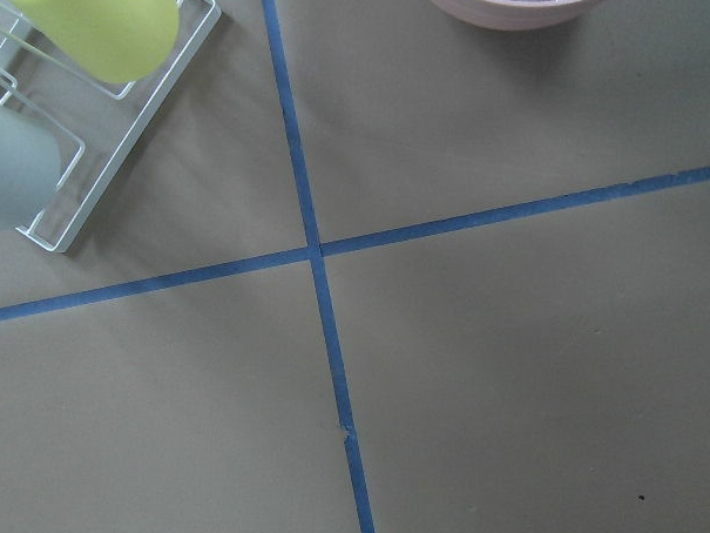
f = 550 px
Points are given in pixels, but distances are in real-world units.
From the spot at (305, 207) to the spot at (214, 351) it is 12.8 cm.
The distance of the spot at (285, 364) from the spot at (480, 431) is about 14.9 cm.
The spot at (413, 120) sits 40.7 cm from the camera.
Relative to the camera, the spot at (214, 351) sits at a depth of 40.7 cm.
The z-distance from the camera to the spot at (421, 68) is 40.8 cm.
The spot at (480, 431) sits 39.1 cm from the camera.
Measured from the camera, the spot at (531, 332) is 39.3 cm away.
